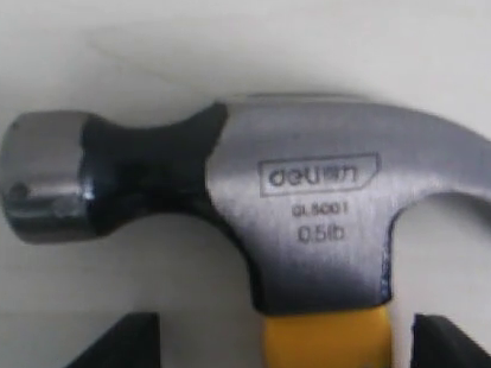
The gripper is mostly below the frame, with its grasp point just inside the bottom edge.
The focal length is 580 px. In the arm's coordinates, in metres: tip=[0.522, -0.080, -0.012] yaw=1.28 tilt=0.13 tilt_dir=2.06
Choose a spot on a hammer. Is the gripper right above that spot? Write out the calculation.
Hammer: at (305, 179)
Where the gripper would land: (291, 356)
Error right in the image: about 0.001 m
Error up in the image: about 0.040 m
Image right, in the arm's axes = (cos(yaw), sin(yaw)) = (cos(1.28), sin(1.28)) = (0.287, 0.958)
Image up, in the arm's axes = (-sin(yaw), cos(yaw)) = (-0.958, 0.287)
Move = error right * image right + error up * image up = 0.001 * (0.287, 0.958) + 0.040 * (-0.958, 0.287) = (-0.038, 0.012) m
Goal = tip + move = (0.522, -0.080) + (-0.038, 0.012) = (0.484, -0.068) m
Distance to move = sqrt((-0.038)^2 + 0.012^2) = 0.040 m
Lined up (within 0.02 m)? 0.040 >= 0.02, so no
